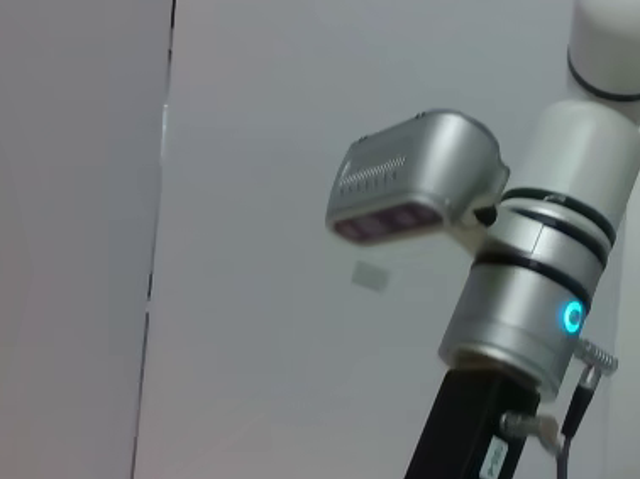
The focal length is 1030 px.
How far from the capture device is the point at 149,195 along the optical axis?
88.8 centimetres

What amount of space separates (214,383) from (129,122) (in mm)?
231

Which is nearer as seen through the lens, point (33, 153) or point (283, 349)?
point (33, 153)

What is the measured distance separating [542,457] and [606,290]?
0.144m

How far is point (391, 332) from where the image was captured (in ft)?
2.797

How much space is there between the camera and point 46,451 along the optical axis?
2.533ft

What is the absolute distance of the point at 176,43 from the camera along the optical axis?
2.929 ft

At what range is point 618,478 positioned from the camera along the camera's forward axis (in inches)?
100.11

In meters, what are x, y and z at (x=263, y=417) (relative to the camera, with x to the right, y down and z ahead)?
(-0.048, 0.151, 0.878)

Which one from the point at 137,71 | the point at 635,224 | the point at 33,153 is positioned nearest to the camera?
the point at 33,153

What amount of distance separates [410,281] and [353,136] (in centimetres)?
13.1

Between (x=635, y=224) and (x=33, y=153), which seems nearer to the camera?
(x=33, y=153)

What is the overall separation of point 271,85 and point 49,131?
20.9 cm

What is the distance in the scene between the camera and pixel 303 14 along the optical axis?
86.7cm

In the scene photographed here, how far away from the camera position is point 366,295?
85.7cm

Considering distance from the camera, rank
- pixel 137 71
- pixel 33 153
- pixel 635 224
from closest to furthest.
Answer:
pixel 33 153 < pixel 137 71 < pixel 635 224

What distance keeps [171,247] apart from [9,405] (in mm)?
221

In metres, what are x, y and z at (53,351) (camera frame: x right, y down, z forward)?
(-0.195, 0.082, 0.767)

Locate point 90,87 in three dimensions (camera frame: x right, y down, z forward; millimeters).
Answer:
(-170, -114, 782)

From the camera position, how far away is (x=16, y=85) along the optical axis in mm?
695

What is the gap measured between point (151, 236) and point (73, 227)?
127mm

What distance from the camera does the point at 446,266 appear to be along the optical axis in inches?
33.13

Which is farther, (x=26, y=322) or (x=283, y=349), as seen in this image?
(x=283, y=349)
